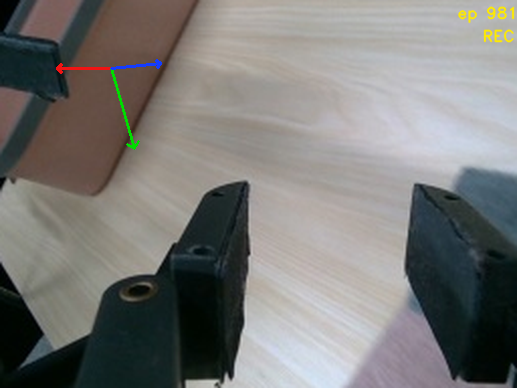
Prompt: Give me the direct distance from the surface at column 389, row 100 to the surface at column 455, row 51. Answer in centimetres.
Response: 4.0

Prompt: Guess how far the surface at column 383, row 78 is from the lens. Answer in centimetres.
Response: 23.7

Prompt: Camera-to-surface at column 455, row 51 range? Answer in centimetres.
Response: 21.2

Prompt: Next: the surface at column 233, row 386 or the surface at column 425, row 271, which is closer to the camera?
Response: surface at column 425, row 271

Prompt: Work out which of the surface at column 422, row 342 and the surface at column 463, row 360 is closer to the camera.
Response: surface at column 463, row 360

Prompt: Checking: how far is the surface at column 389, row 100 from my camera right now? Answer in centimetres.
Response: 23.0

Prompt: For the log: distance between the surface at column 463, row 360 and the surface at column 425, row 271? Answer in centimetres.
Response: 2.0

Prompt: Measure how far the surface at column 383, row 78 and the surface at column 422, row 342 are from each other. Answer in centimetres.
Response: 14.2

